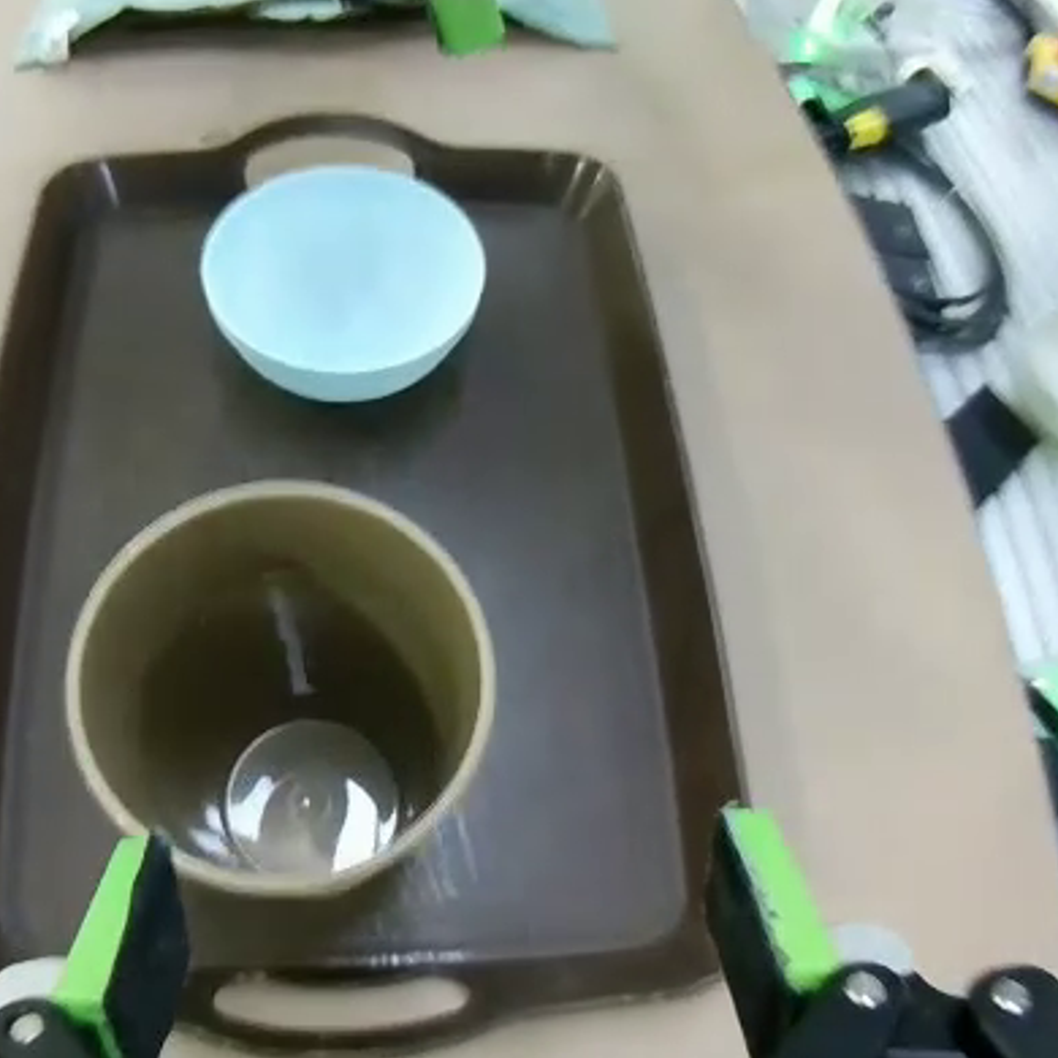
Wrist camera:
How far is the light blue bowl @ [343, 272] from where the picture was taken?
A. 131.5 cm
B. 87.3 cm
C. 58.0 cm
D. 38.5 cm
D. 38.5 cm
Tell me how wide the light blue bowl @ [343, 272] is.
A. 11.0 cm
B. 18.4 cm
A. 11.0 cm
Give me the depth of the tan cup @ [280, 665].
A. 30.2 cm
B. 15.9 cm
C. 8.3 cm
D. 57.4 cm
A. 30.2 cm
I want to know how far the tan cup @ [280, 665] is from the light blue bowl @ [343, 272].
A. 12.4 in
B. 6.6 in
B. 6.6 in
